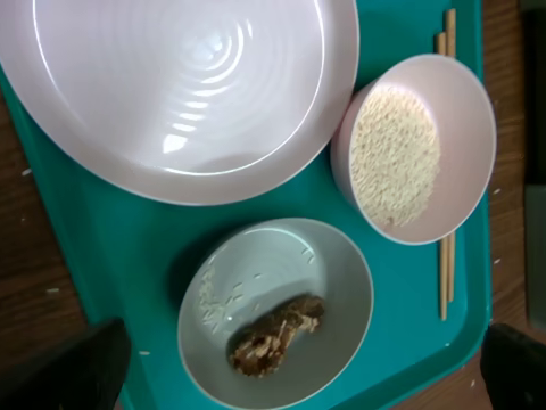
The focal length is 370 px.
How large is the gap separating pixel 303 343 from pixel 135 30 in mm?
218

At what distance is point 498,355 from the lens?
3.26 inches

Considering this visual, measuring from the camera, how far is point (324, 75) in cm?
23.7

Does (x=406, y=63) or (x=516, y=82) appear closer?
(x=406, y=63)

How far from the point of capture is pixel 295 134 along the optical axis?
23.8 cm

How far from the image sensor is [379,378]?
0.312 metres

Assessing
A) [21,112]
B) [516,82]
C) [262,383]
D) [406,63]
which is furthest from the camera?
[516,82]

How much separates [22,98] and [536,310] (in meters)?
0.455

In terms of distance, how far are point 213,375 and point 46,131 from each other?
6.25 inches

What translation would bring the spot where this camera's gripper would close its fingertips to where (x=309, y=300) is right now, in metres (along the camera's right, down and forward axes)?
(0.018, 0.032, 0.159)

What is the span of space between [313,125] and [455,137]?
0.367 feet

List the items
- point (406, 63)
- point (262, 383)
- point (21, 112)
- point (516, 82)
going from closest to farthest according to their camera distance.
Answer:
point (21, 112) < point (406, 63) < point (262, 383) < point (516, 82)

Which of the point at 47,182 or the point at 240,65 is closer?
the point at 47,182

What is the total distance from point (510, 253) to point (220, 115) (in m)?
0.308

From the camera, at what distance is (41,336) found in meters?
0.223

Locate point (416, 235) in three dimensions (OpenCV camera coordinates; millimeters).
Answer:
(100, 21, 248)

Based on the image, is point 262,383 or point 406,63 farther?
point 262,383

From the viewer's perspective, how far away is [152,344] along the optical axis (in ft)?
0.793

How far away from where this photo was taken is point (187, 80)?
21.6 centimetres

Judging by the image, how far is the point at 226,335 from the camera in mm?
251

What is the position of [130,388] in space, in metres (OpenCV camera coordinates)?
(-0.088, 0.114, 0.235)

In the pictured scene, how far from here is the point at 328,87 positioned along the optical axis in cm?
23.7

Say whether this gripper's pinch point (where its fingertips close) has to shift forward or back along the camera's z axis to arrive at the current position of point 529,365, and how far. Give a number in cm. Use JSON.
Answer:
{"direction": "back", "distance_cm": 2.4}

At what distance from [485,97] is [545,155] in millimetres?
135

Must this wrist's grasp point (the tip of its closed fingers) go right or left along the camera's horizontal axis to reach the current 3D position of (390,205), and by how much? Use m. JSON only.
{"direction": "right", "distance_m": 0.075}

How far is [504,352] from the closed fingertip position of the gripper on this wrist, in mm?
48

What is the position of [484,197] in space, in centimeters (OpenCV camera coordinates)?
(17.9, -0.6, 29.8)
